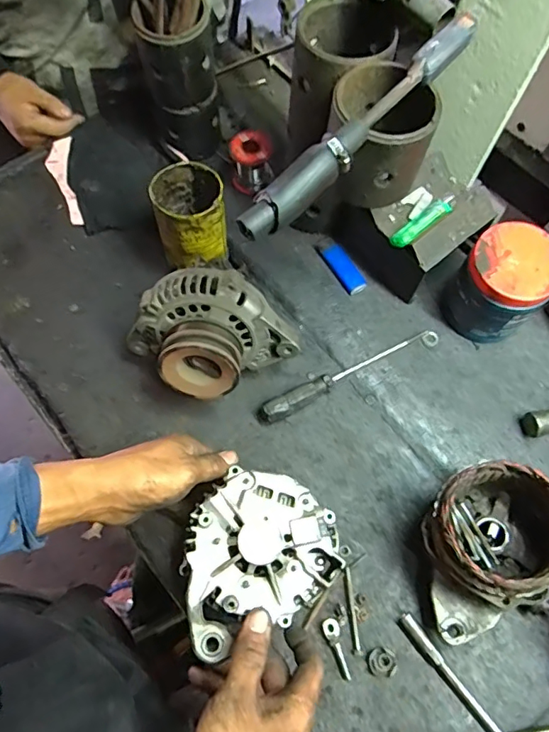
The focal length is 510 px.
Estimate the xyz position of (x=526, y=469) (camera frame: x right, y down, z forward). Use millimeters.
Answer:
(219, 91, 441)

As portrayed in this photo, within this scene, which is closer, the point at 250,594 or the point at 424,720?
the point at 250,594

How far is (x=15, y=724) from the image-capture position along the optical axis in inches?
10.59

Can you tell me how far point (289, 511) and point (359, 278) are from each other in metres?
0.318

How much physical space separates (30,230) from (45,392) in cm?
22.4

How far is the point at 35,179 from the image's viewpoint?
27.03 inches

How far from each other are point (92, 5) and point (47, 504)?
22.80 inches

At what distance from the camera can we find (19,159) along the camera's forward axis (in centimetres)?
68.5

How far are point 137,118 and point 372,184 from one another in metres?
0.423

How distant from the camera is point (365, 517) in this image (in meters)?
0.523

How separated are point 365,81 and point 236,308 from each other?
0.741 feet

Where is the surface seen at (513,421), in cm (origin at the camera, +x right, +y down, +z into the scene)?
(26.6, 6.3, 56.7)

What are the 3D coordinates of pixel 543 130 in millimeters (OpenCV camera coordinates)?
(519, -453, 1009)

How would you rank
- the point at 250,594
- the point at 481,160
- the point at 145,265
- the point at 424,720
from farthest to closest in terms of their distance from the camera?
the point at 481,160
the point at 145,265
the point at 424,720
the point at 250,594

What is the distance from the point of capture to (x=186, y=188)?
0.588 metres

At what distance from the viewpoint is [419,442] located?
557 mm

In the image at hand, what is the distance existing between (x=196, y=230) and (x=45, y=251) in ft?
0.753

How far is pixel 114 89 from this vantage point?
70.2 cm

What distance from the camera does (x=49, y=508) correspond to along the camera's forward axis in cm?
37.2

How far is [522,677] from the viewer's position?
0.469 metres

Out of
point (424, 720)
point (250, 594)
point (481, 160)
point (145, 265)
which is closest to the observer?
point (250, 594)

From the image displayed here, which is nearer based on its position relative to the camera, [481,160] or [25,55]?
[25,55]
